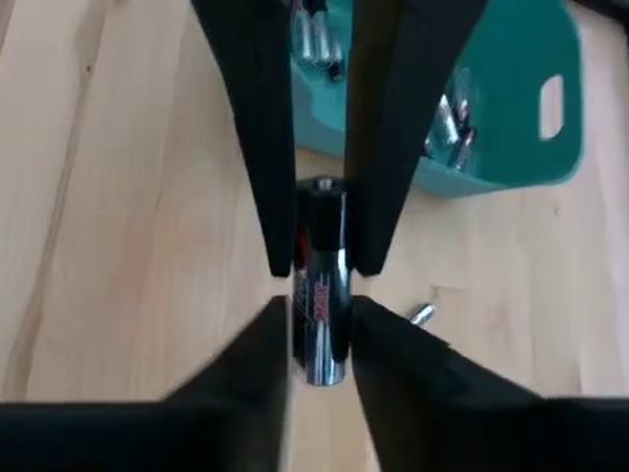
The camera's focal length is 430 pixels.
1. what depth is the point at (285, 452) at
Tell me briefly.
233 millimetres.
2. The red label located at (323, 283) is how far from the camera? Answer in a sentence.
It's roughly 92 millimetres from the lens.
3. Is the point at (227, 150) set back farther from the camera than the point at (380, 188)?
Yep.
